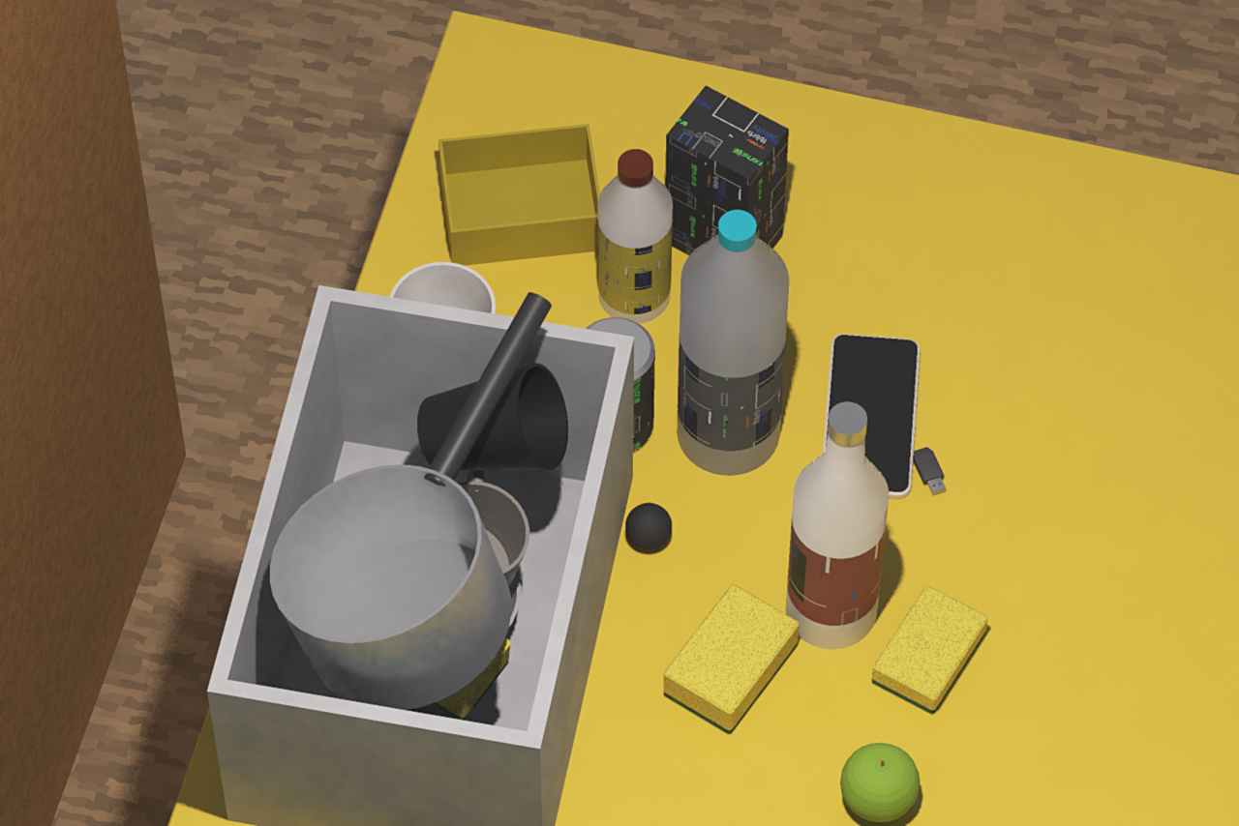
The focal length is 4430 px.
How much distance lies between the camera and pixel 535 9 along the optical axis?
5.18 m

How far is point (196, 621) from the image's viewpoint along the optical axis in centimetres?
474.2

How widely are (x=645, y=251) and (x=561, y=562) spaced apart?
27.3cm

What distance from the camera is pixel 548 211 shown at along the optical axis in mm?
3893

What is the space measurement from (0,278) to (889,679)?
0.92 metres

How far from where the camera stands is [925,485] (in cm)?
374.9

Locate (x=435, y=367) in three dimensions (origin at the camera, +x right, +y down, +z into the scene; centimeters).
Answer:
(-15.1, -3.8, 363.9)

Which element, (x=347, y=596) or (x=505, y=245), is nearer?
(x=347, y=596)

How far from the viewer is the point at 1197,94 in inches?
201.30

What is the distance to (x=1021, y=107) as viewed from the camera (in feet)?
16.74

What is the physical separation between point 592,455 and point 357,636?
0.23 m

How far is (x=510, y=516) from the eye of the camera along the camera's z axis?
3.61 m

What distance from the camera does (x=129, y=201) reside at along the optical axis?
4.37 m

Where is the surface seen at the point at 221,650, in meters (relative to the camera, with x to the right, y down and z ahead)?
(-0.307, 0.183, 3.413)

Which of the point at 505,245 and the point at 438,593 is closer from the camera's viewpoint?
the point at 438,593

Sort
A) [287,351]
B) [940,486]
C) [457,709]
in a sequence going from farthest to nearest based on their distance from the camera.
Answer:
[287,351] > [940,486] > [457,709]

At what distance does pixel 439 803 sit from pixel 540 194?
0.66 m

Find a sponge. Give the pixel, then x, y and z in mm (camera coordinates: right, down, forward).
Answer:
(929, 649), at (254, 194, 3633)
